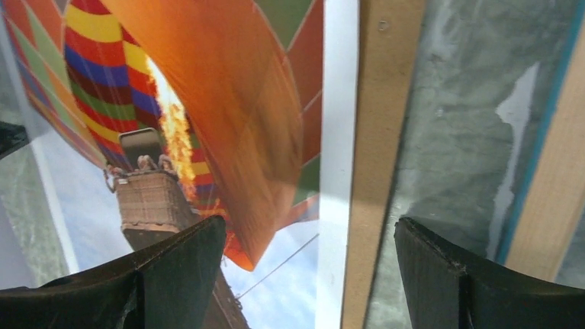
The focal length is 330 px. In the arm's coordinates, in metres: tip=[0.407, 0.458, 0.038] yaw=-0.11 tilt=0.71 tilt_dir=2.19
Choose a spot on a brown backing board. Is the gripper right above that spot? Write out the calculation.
Brown backing board: pixel (390, 17)
Going straight down, the gripper lands at: (328, 209)
Gap right in the image ≈ 0.026 m
Gap up in the image ≈ 0.084 m
Image right, in the arm's axes = (cos(yaw), sin(yaw)) = (cos(-0.11), sin(-0.11)) = (0.994, -0.110)
Image up, in the arm's axes = (-sin(yaw), cos(yaw)) = (0.110, 0.994)
Move = gap right × image right + gap up × image up = 0.026 × (0.994, -0.110) + 0.084 × (0.110, 0.994) = (0.035, 0.081) m
Goal = tip + move = (0.407, 0.458) + (0.035, 0.081) = (0.442, 0.539) m
Distance to move = √(0.035² + 0.081²) = 0.088 m
Lined up (within 0.02 m)? 0.088 ≥ 0.02, so no
